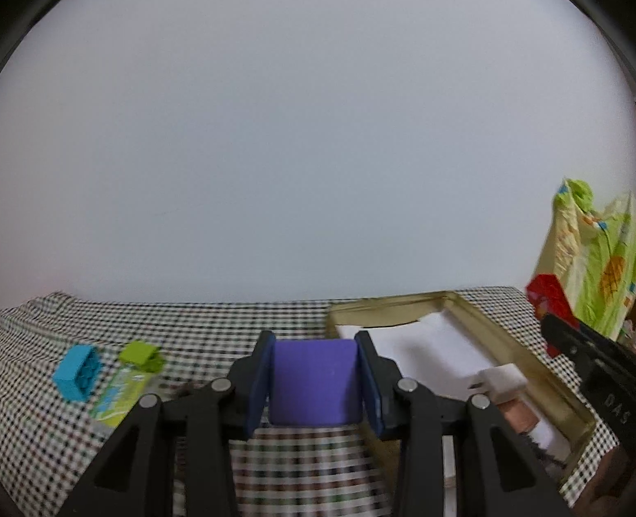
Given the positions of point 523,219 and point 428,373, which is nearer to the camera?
point 428,373

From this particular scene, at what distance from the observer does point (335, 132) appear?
304mm

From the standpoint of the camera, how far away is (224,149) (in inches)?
11.50

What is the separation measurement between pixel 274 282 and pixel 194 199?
168mm

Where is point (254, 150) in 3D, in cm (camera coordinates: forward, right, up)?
(29.9, -8.2, 14.1)

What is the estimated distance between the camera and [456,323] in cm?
30.7

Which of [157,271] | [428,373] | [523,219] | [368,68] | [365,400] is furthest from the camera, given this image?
[523,219]

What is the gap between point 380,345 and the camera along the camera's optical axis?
11.00 inches

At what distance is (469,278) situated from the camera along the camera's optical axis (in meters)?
0.438

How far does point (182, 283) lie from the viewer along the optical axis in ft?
1.127

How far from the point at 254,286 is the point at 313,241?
110 mm

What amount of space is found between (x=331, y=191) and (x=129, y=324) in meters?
0.349

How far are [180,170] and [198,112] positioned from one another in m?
0.084

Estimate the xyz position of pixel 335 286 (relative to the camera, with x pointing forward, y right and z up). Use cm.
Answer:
(38.8, 2.7, -4.3)

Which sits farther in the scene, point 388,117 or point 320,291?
point 320,291

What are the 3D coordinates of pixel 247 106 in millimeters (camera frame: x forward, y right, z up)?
(274, -90, 197)

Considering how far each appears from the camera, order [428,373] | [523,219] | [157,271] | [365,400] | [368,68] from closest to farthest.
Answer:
1. [365,400]
2. [428,373]
3. [368,68]
4. [157,271]
5. [523,219]

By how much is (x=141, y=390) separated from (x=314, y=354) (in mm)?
184

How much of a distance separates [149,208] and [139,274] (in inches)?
4.27

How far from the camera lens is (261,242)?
13.59 inches

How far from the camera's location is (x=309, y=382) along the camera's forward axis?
93mm

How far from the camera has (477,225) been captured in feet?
1.293

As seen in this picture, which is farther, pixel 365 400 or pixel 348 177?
pixel 348 177
